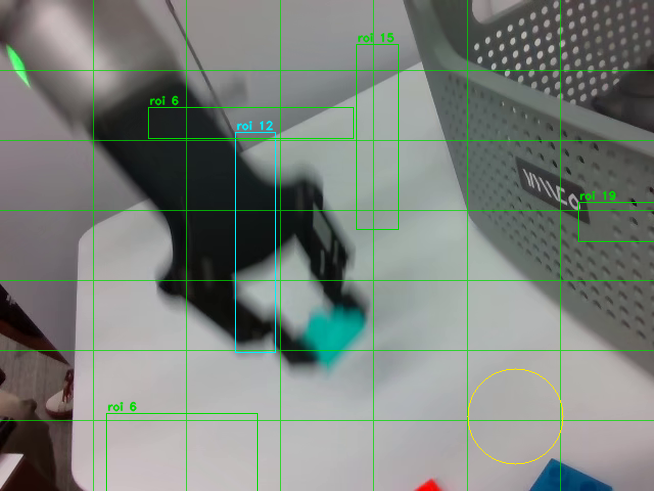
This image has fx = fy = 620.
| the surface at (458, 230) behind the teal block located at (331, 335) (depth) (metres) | 0.14 |
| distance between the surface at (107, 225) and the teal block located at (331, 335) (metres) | 0.48 |
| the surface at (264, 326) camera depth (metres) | 0.33 |
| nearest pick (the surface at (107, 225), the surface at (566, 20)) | surface at (566, 20) |
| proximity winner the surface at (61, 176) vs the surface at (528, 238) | surface at (528, 238) |
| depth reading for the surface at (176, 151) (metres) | 0.28 |
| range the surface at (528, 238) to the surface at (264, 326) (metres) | 0.17 |
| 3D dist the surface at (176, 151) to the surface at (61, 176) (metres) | 0.58 |
